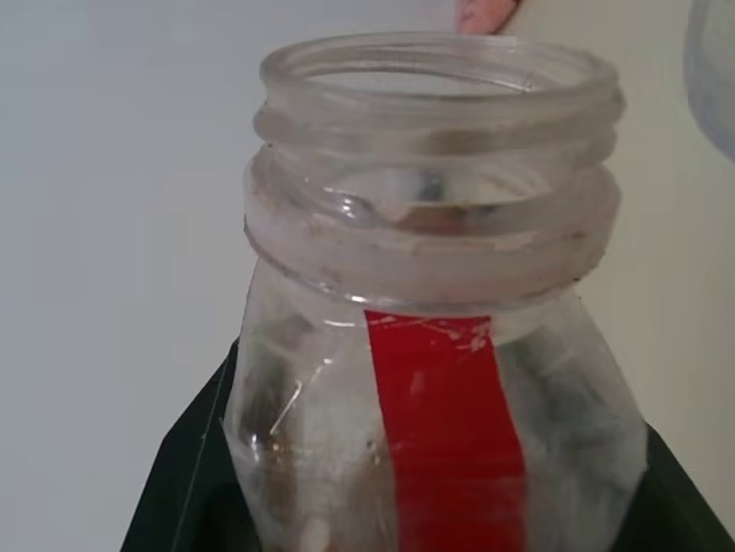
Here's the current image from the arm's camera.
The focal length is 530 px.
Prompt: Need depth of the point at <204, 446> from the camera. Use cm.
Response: 6.6 cm

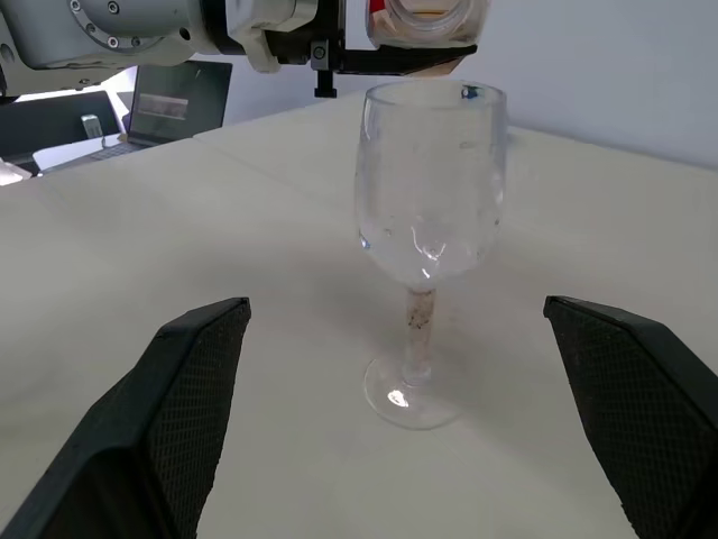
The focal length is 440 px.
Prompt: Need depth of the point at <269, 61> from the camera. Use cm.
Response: 23.2 cm

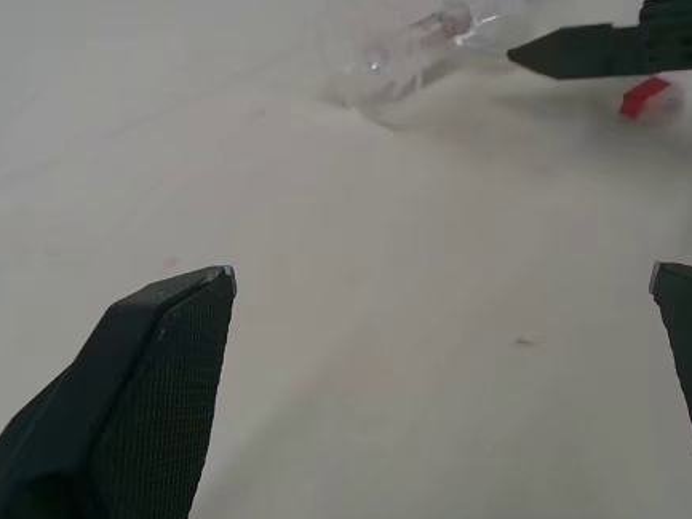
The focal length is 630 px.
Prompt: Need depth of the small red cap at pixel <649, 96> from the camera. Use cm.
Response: 33.5 cm

